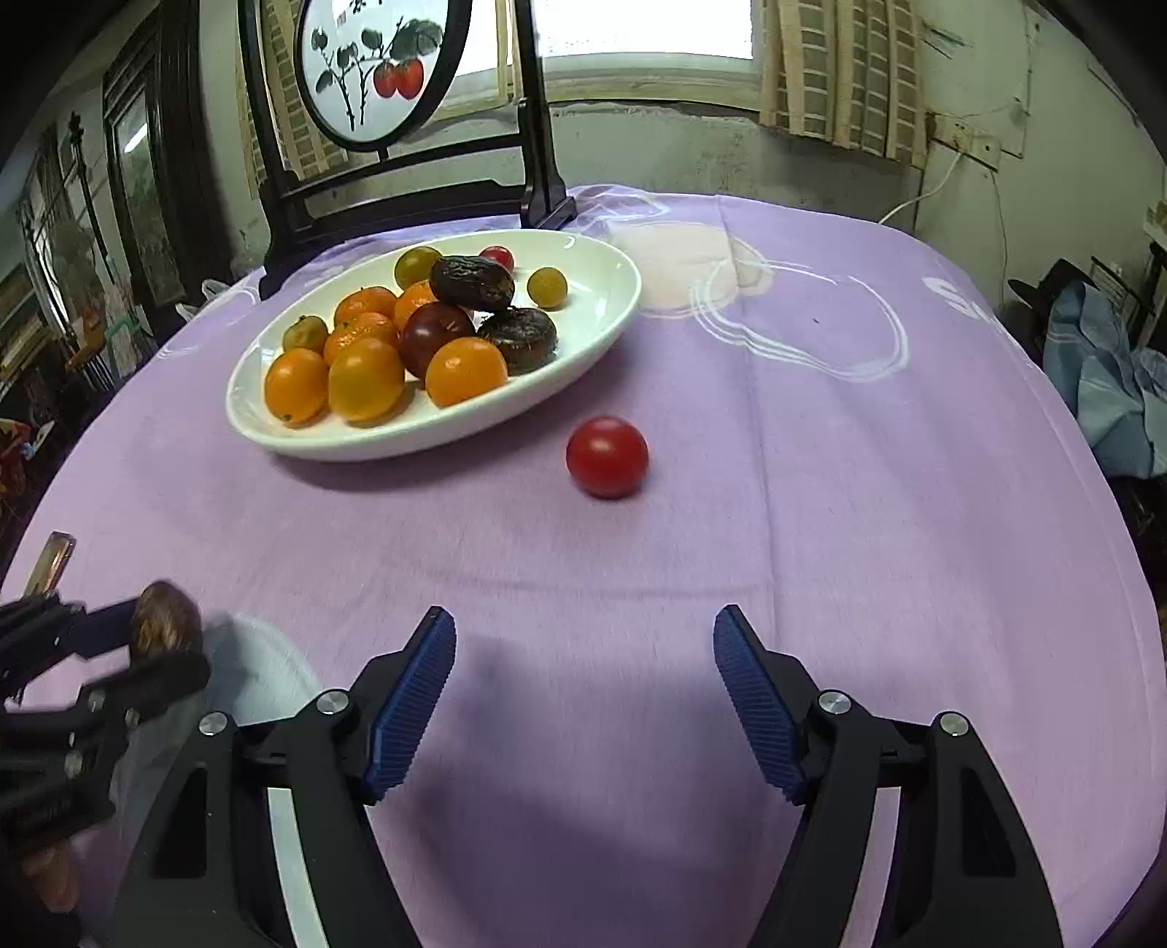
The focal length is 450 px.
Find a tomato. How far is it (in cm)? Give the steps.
Pixel: (605, 449)
Edge pixels: (566, 457), (648, 457)
Apparent size = 648 − 566 = 82 px
Real size ≈ 3.0 cm
Depth = focal length × real size / apparent size = 450 × 3.0 / 82 = 16.5 cm
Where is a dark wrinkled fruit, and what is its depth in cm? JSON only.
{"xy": [464, 281], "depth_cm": 18.6}
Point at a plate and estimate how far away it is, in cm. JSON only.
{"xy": [597, 311], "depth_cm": 24.1}
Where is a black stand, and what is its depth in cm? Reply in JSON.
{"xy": [540, 202], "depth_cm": 33.6}
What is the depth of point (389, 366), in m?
0.18
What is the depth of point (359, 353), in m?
0.18
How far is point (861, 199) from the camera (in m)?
0.68
